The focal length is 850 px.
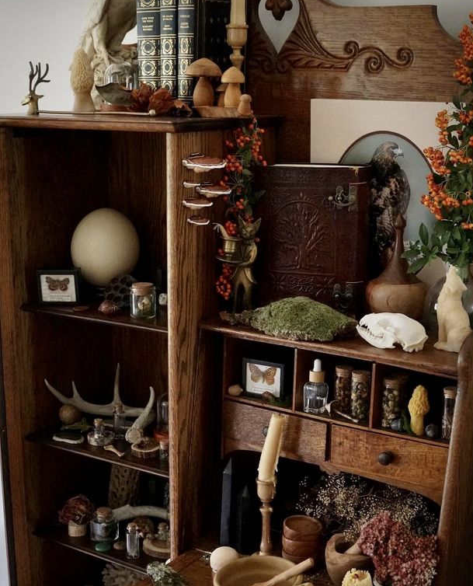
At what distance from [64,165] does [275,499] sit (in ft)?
3.54

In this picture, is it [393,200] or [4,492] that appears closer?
[393,200]

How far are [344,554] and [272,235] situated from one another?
2.44 ft

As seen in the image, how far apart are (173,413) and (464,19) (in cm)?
113

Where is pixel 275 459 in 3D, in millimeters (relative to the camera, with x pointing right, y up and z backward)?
(88, -376, -1911)

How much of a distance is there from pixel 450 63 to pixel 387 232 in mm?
406

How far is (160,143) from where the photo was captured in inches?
94.3

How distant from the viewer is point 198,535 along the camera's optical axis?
7.08ft

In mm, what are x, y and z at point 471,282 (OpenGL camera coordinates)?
(505, 23, -1823)

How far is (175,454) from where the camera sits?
206 cm

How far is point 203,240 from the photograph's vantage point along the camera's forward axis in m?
2.01

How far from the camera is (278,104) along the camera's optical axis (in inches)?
84.5

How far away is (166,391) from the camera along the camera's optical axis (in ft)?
8.32

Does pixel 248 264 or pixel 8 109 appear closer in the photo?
pixel 248 264

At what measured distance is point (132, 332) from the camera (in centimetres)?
258

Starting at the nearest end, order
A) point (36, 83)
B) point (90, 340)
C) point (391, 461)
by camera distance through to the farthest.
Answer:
point (391, 461) < point (36, 83) < point (90, 340)

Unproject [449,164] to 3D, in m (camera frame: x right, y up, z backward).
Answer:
(0.45, 0.27, -1.81)

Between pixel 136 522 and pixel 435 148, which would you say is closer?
pixel 435 148

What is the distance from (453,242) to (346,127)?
43cm

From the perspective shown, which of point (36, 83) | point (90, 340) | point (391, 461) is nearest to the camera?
point (391, 461)

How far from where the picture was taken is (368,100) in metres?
2.01

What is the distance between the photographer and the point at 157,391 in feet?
8.42

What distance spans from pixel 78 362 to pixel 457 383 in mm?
1269
